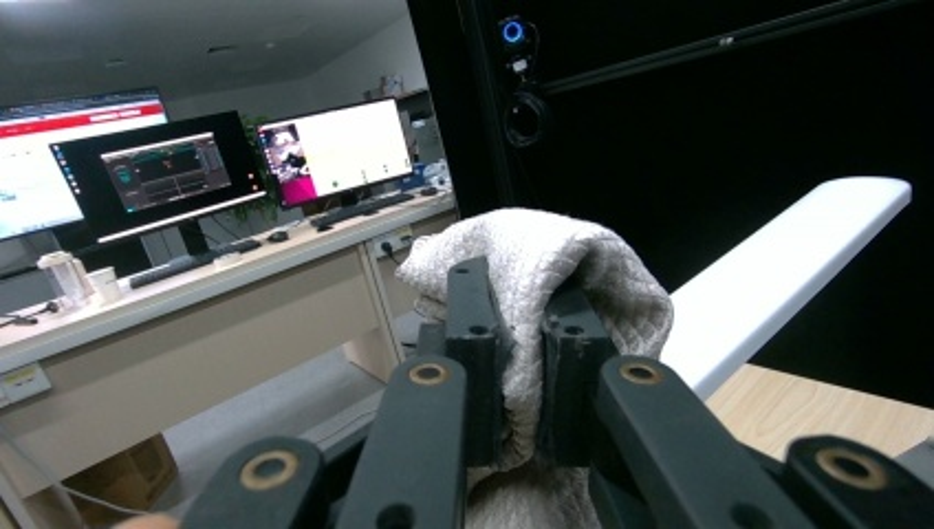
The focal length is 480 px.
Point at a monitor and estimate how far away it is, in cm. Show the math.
Position in the image: (157, 175)
Edge pixels: (147, 129), (171, 225)
Apparent size = √((171 - 147)² + (225 - 129)²) = 99 px
Real size ≈ 35.1 cm
Depth = focal length × real size / apparent size = 480 × 35.1 / 99 = 170.2 cm
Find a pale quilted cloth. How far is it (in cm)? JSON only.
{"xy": [542, 247], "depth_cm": 9.3}
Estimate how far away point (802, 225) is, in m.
0.20
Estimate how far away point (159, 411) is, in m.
1.49
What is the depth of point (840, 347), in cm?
116.9
